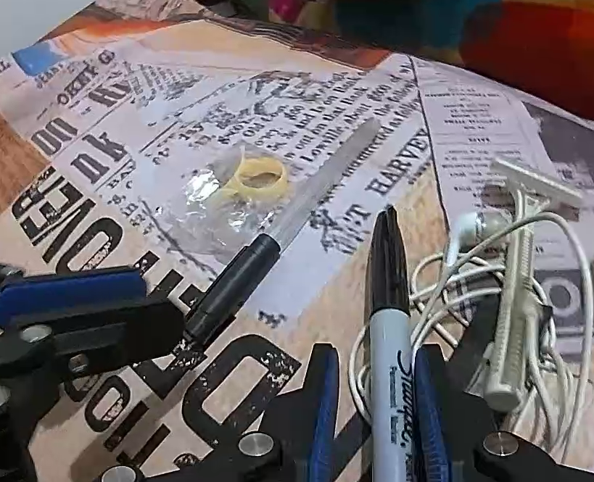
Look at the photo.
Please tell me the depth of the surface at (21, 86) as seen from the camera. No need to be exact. Approximately 34 cm
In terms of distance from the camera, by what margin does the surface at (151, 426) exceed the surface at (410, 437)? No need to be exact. Approximately 4 cm
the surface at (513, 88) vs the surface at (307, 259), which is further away The surface at (513, 88)
